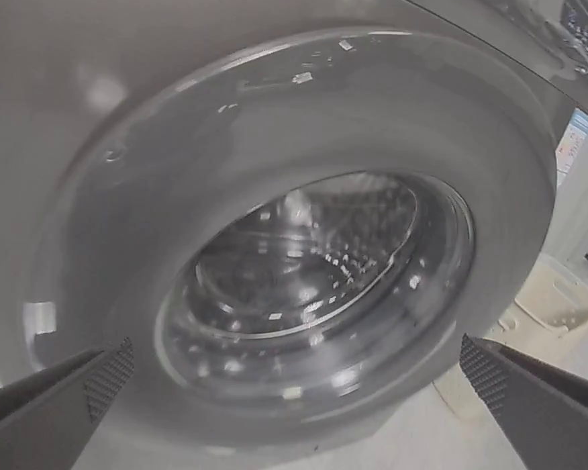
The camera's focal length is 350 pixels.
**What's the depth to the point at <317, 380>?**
421 mm

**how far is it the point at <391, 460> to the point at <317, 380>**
429 mm

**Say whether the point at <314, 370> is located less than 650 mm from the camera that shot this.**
yep

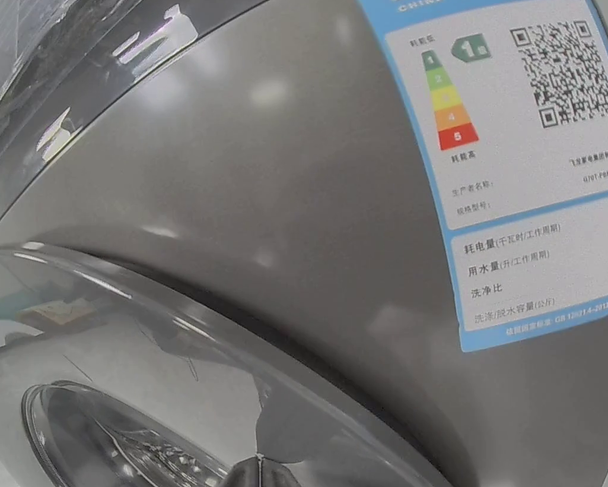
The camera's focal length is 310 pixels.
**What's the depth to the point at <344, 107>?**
79 mm

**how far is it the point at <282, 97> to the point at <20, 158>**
117 mm

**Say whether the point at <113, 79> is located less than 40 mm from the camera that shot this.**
nope

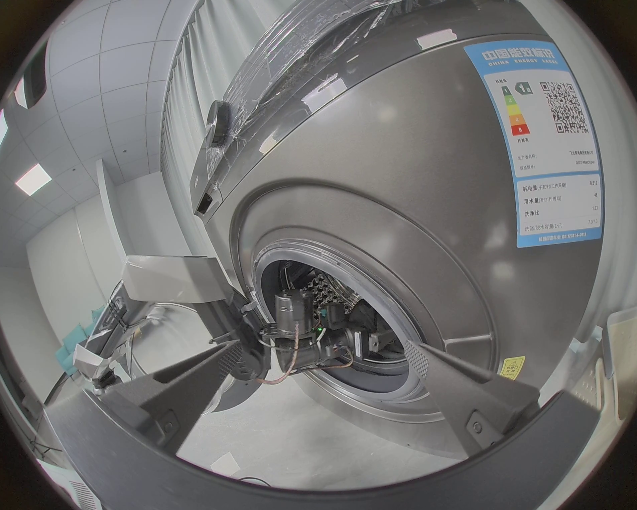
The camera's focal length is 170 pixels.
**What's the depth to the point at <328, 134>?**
102 mm

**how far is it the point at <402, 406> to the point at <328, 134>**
365 mm

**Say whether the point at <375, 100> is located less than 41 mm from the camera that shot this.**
nope

